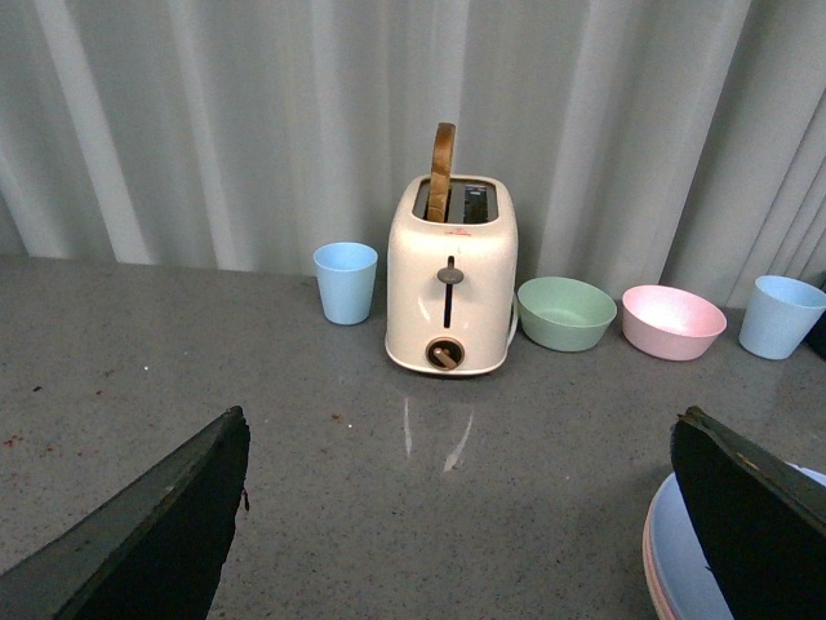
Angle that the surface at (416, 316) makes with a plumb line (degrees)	2
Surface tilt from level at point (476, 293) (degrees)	88
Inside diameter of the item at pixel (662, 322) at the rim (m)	0.111
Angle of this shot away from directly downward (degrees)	60
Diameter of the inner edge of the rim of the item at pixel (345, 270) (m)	0.072
